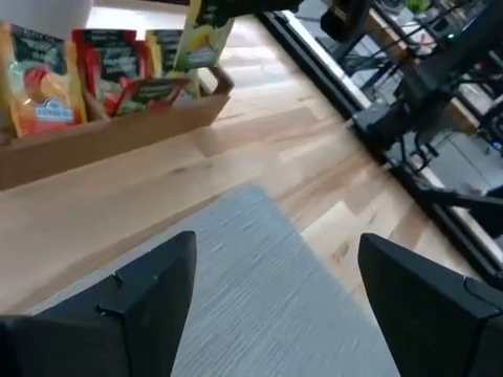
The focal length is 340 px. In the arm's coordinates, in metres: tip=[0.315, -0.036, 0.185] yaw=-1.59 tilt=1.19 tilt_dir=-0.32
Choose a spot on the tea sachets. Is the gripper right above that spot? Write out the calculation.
Tea sachets: at (40, 72)
Going straight down, the gripper lands at: (103, 375)
Error right in the image ≈ -0.117 m
Error up in the image ≈ 0.167 m
Image right, in the arm's axes = (cos(yaw), sin(yaw)) = (cos(-1.59), sin(-1.59)) = (-0.019, -1.000)
Image up, in the arm's axes = (-sin(yaw), cos(yaw)) = (1.000, -0.019)
Move = error right × image right + error up × image up = -0.117 × (-0.019, -1.000) + 0.167 × (1.000, -0.019) = (0.169, 0.114) m
Goal = tip + move = (0.315, -0.036) + (0.169, 0.114) = (0.484, 0.078) m
Length of the move = √(0.169² + 0.114²) = 0.204 m
Lined up (within 0.02 m)? 0.204 ≥ 0.02, so no
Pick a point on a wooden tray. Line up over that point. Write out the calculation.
Wooden tray: at (73, 141)
Going straight down, the gripper lands at: (103, 375)
Error right in the image ≈ -0.079 m
Error up in the image ≈ 0.146 m
Image right, in the arm's axes = (cos(yaw), sin(yaw)) = (cos(-1.59), sin(-1.59)) = (-0.019, -1.000)
Image up, in the arm's axes = (-sin(yaw), cos(yaw)) = (1.000, -0.019)
Move = error right × image right + error up × image up = -0.079 × (-0.019, -1.000) + 0.146 × (1.000, -0.019) = (0.148, 0.076) m
Goal = tip + move = (0.315, -0.036) + (0.148, 0.076) = (0.463, 0.040) m
Length of the move = √(0.148² + 0.076²) = 0.166 m
Lined up to begin with (within 0.02 m)? 0.166 ≥ 0.02, so no
